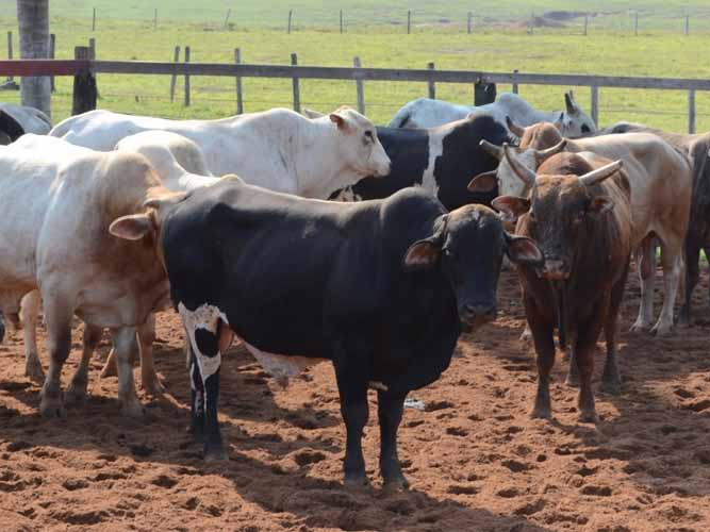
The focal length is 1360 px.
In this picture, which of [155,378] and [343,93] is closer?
[155,378]

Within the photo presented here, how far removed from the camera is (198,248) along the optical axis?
6931 millimetres

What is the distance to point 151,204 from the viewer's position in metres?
7.37

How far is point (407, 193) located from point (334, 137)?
4.62 metres

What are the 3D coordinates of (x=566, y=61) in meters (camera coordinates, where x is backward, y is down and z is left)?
(-47.05, -7.10, -7.34)

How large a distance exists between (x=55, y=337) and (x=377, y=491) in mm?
2389

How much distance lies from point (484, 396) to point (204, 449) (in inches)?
87.2

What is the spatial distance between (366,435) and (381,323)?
1428 mm

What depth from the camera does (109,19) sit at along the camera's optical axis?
245 feet

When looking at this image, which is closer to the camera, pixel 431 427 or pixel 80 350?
pixel 431 427

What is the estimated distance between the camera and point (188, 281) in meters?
6.99

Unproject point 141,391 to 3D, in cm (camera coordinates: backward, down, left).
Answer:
(-864, 79, 136)

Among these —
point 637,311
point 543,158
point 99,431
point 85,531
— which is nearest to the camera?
point 85,531

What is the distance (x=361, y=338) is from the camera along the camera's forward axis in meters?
6.40

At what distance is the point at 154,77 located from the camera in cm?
3894

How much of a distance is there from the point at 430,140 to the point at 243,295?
5.74 m

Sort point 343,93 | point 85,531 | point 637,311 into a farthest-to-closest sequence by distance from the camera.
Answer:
point 343,93, point 637,311, point 85,531

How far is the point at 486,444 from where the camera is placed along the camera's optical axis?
296 inches

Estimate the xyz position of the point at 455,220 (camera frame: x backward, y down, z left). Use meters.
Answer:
(-6.12, -0.20, -0.45)

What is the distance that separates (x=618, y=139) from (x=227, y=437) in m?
4.26

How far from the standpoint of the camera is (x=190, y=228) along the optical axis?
6.96 meters

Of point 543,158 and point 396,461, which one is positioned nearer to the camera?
point 396,461

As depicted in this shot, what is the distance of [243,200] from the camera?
6976 mm
